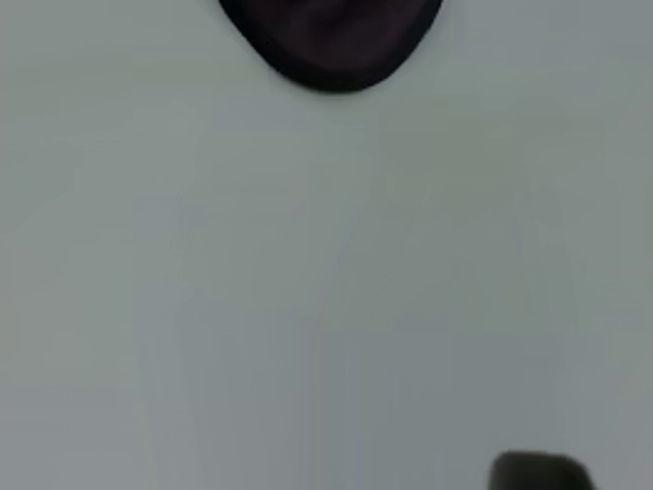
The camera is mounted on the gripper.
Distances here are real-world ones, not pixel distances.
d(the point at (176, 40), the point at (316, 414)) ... 161 mm
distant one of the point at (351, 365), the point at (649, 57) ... The point at (649, 57)
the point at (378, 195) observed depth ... 551 mm
